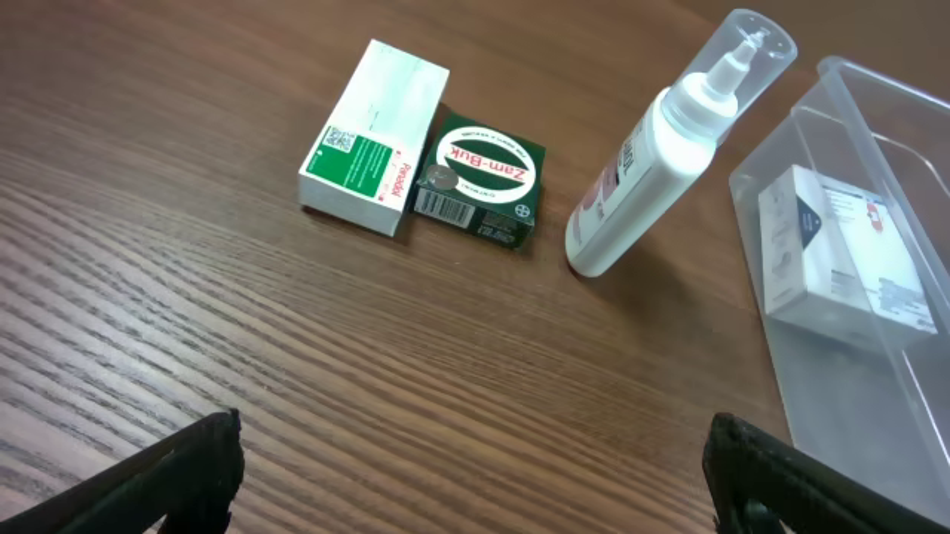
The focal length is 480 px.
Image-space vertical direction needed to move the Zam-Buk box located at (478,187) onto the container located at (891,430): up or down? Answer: Down.
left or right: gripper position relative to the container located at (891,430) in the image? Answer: Left.
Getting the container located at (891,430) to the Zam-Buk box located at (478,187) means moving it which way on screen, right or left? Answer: Left.
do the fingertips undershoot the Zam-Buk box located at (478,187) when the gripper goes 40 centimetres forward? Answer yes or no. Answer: No.
